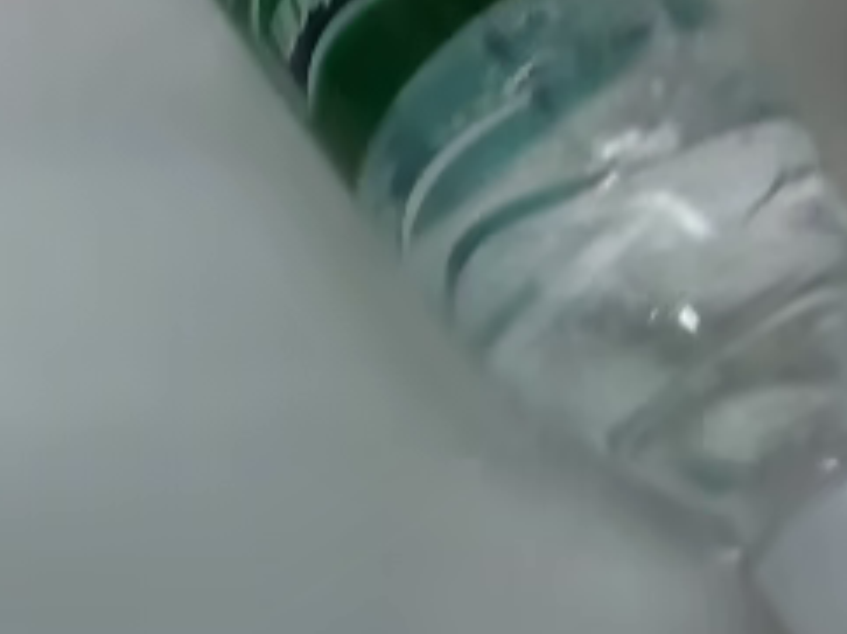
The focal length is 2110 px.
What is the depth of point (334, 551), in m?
0.317
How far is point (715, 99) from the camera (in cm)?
28.5
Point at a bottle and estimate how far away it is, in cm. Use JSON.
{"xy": [509, 68], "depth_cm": 28.9}
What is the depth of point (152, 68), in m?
0.359
